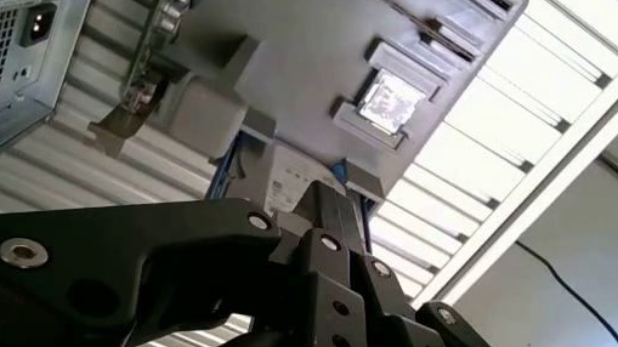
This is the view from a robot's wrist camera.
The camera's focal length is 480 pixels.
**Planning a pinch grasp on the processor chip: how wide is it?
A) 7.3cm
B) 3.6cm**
B)

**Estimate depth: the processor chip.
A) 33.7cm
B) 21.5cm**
A)

